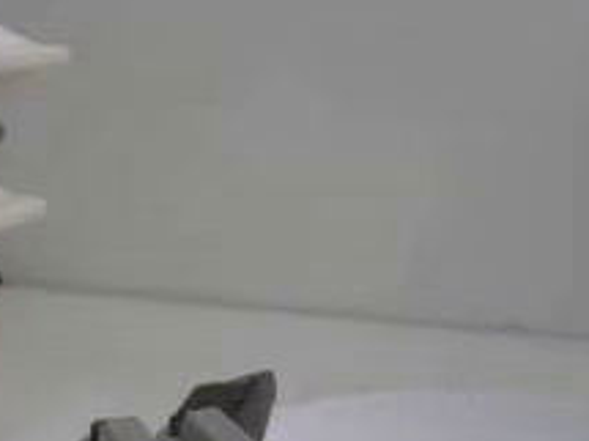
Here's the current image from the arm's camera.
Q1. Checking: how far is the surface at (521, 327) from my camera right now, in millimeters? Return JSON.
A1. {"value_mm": 613}

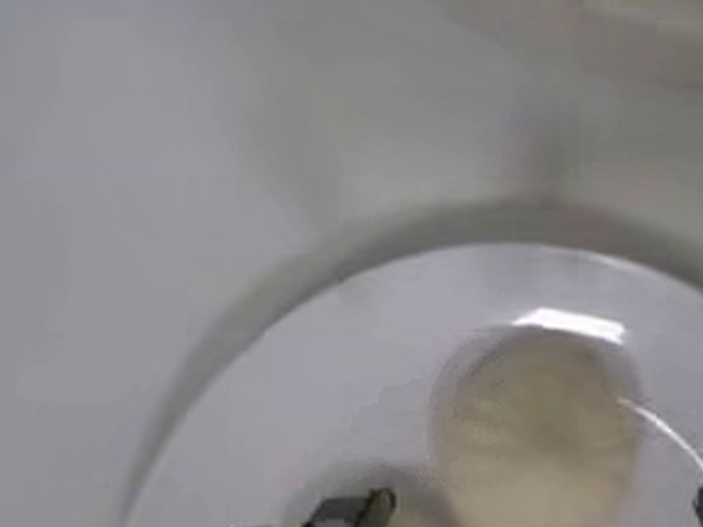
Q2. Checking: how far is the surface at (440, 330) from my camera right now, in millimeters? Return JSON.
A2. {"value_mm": 321}

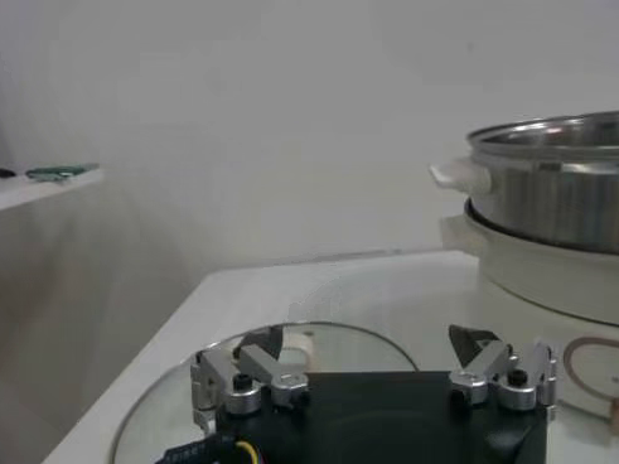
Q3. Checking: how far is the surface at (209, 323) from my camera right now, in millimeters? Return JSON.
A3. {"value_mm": 580}

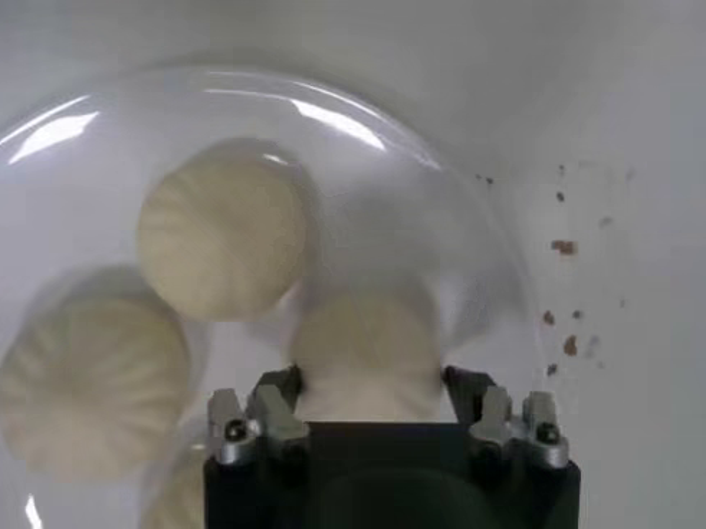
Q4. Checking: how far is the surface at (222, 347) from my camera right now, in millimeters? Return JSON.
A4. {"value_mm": 248}

